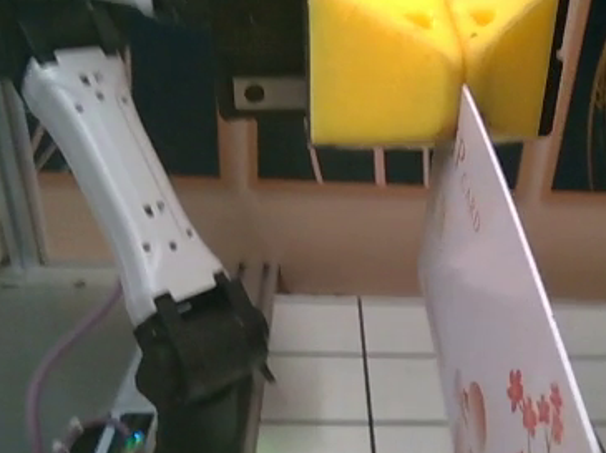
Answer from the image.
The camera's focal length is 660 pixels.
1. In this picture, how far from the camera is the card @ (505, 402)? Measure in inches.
About 3.3 in
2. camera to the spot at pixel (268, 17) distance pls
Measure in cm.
About 18.4 cm
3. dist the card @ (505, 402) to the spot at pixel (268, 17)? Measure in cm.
About 13.2 cm
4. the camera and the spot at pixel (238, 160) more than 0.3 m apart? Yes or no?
Yes
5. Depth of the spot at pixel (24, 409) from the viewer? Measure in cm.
About 58.4 cm
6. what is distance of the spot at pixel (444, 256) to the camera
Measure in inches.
About 4.7 in
